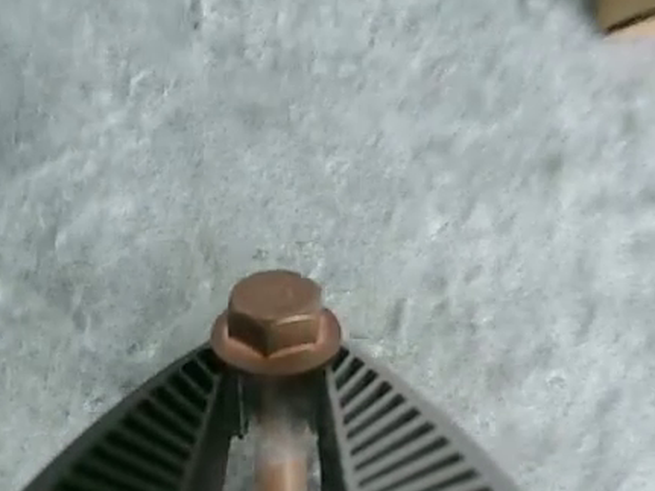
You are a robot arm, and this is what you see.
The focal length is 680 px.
**Checking: how far is the spot at (160, 408) from my camera right now (centimetres)? Number only.**
10.6

**How far is the copper bolt at (275, 332) from me, looking through this camera (centimetres)? Number only.**
11.7

**depth from camera for the spot at (66, 222)
[centimetres] Number only.**
22.9

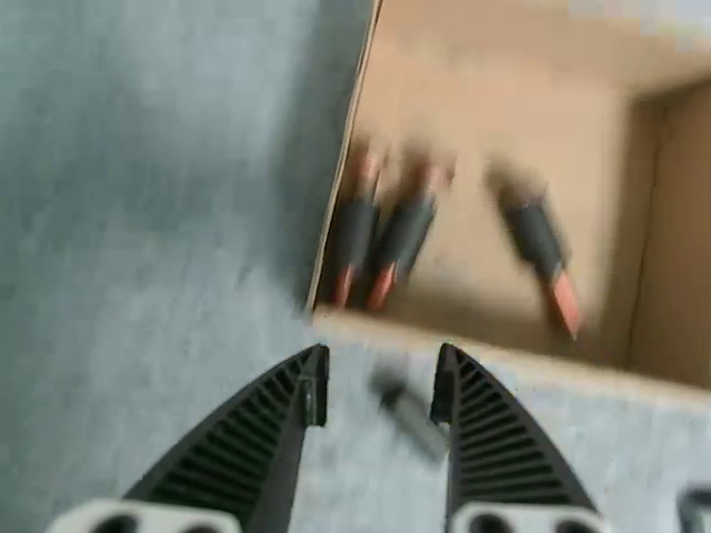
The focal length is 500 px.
**Checking: how far is the spot at (210, 461) from my camera right now (centimetres)? Number only.**
8.7

**How far is the black sleeve at (406, 412) from me, looking through this camera (centimetres)? Number only.**
21.9

**depth from camera for the spot at (222, 69)
[centimetres] Number only.**
23.7

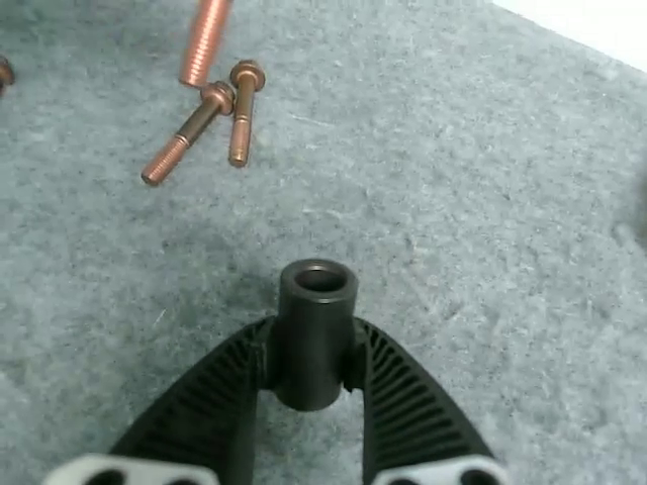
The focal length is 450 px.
**Checking: how far is the black sleeve at (317, 298) from my camera right now (centimetres)? Number only.**
10.8

**How far is the spot at (261, 291) from me, looking through this camera (centimetres)? Number only.**
20.1

**depth from camera for the spot at (325, 277)
[centimetres] Number only.**
12.2

